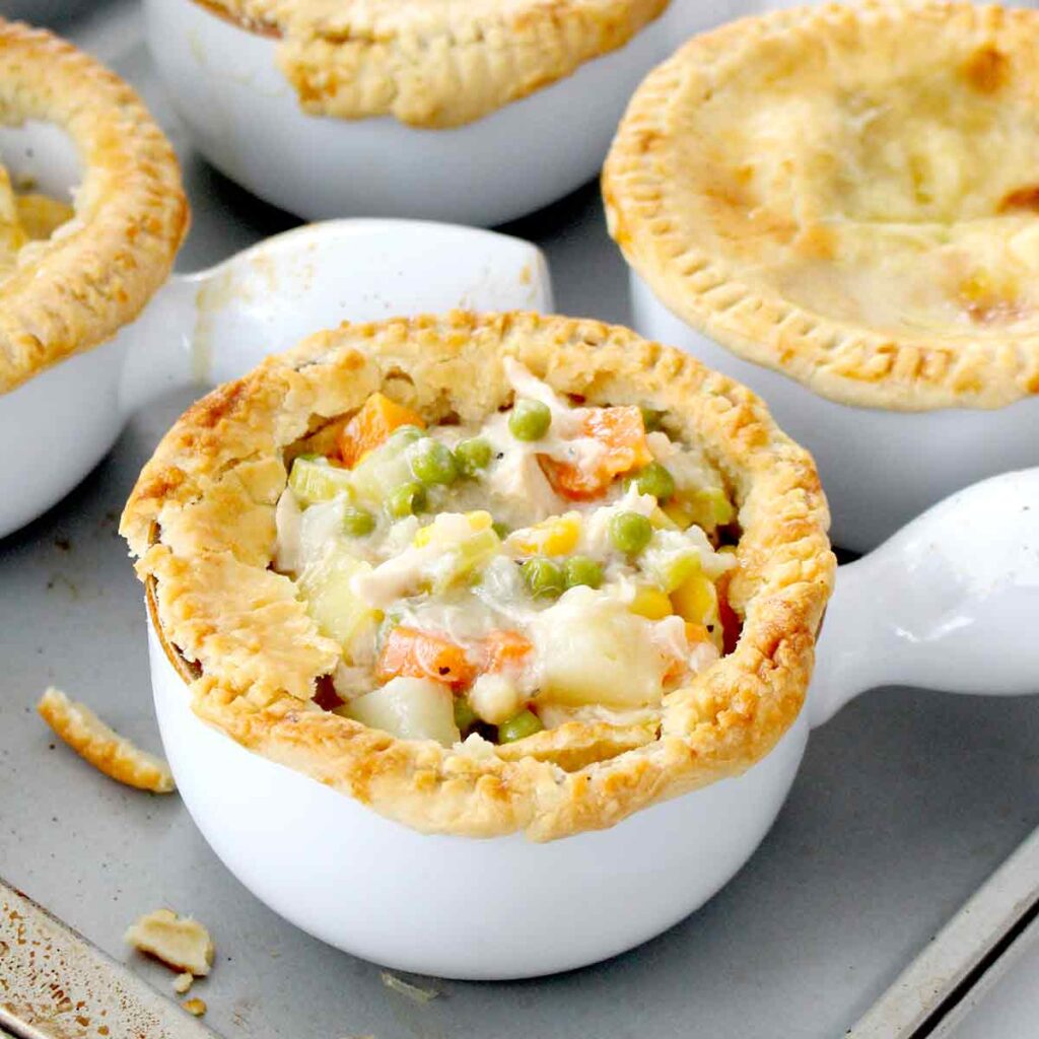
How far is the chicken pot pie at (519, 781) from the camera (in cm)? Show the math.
Opposite edges: (138, 572), (833, 572)
Real size ≈ 12.9 cm
Apparent size = 833 − 138 = 695 px
Focal length ≈ 3450 px
Distance = focal length × real size / apparent size = 3450 × 12.9 / 695 = 64.0 cm
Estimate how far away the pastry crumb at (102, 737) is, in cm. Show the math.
Opposite edges: (39, 699), (171, 793)
Real size ≈ 3.2 cm
Apparent size = √((171 − 39)² + (793 − 699)²) = 162 px
Distance = focal length × real size / apparent size = 3450 × 3.2 / 162 = 68.1 cm
